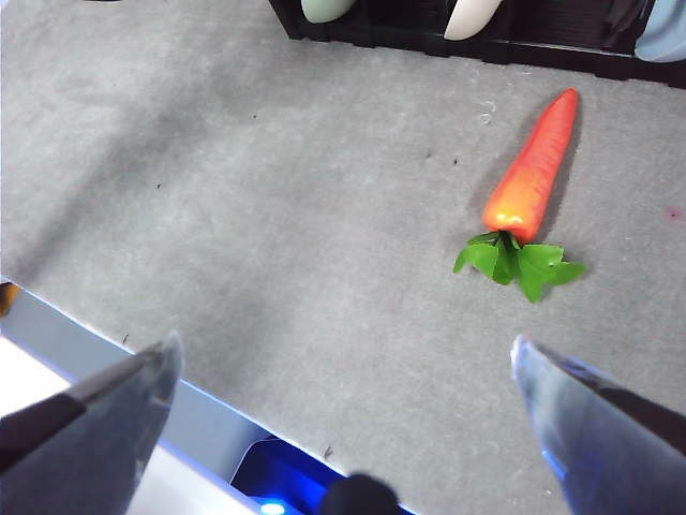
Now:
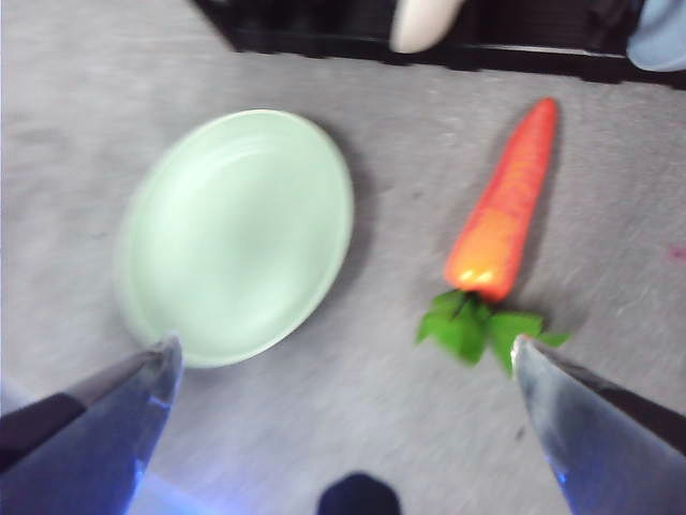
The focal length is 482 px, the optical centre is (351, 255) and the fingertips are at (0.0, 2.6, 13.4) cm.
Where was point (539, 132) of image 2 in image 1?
[564, 113]
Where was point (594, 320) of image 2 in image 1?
[604, 263]
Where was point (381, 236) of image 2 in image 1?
[422, 194]
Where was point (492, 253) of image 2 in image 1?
[524, 200]
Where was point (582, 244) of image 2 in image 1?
[596, 204]
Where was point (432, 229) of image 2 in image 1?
[467, 189]
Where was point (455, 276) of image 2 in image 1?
[492, 217]
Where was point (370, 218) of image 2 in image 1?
[413, 179]
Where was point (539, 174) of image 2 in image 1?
[563, 145]
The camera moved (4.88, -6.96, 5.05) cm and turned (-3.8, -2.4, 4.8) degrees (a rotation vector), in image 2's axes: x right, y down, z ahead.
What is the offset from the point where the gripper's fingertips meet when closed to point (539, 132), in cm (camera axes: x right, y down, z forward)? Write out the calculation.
Match in image 1: (564, 113)
Lens distortion: small
With the camera's turn undone = (564, 113) rotated by (3.8, 2.4, -4.8) degrees = (579, 55)
Shift in y = 55 - 132 = -77 px
Pixels from centre = 55 - 255 = -200 px
Depth = (focal length × move down - pixels from centre × move ahead) / shift = (482 × (-6.96) - (-200) × 5.05) / (-77) = (-3354.72 - (-1010)) / (-77) = -2344.72 / (-77) = 30.5 cm
Right of the camera = (x - centre x) × depth / focal length = (539 - 351) × 30.5 / 482 = 11.9 cm
Down from the camera = (y - centre y) × depth / focal length = (132 - 255) × 30.5 / 482 = -7.8 cm
From the fingertips = (right, down, depth) - fingertips = (11.9, -7.8, 30.5) - (0.0, 2.6, 13.4) = (11.9, -10.4, 17.1) cm
Between the fingers? no
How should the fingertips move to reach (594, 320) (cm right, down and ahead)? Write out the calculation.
Match in image 1: (604, 263)
Lens distortion: small
With the camera's turn undone = (604, 263) rotated by (3.8, 2.4, -4.8) degrees = (629, 208)
Shift in y = 208 - 320 = -112 px
Pixels from centre = 208 - 255 = -47 px
Depth = (focal length × move down - pixels from centre × move ahead) / shift = (482 × (-6.96) - (-47) × 5.05) / (-112) = (-3354.72 - (-237.35)) / (-112) = -3117.37 / (-112) = 27.8 cm
Right of the camera = (x - centre x) × depth / focal length = (594 - 351) × 27.8 / 482 = 14.0 cm
Down from the camera = (y - centre y) × depth / focal length = (320 - 255) × 27.8 / 482 = 3.7 cm
From the fingertips = (right, down, depth) - fingertips = (14.0, 3.7, 27.8) - (0.0, 2.6, 13.4) = (14.0, 1.1, 14.4) cm
Between the fingers? no
